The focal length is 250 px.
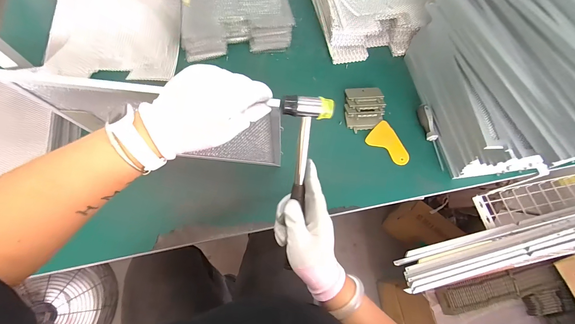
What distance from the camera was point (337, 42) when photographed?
0.63 meters

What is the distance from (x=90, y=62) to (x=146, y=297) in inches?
21.63

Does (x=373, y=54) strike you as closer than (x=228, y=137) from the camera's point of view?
No

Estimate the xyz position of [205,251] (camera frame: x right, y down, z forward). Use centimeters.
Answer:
(-36.9, 40.3, 114.7)

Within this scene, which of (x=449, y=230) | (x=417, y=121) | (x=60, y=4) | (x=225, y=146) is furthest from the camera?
(x=449, y=230)

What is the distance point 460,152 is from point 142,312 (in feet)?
2.50

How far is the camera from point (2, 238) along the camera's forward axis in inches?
8.29

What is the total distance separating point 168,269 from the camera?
0.62 metres

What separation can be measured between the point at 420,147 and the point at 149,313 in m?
0.71

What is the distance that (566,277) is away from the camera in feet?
2.67

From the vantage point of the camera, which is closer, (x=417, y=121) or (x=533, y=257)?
(x=417, y=121)

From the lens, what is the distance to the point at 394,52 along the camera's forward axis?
0.66 metres

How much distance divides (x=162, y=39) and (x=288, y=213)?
0.56m

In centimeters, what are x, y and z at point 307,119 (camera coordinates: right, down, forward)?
(2.4, -5.2, 30.9)

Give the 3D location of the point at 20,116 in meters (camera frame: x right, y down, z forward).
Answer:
(-0.560, -0.095, 0.534)

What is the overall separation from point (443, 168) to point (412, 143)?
83mm

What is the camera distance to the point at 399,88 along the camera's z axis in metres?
0.62

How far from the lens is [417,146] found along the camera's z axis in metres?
0.56

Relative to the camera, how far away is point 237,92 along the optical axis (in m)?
0.28

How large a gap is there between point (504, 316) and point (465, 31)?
2.915 ft

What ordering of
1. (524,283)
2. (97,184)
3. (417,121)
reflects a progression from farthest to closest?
(524,283), (417,121), (97,184)

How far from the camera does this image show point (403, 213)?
3.575ft

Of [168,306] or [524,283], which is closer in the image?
[168,306]
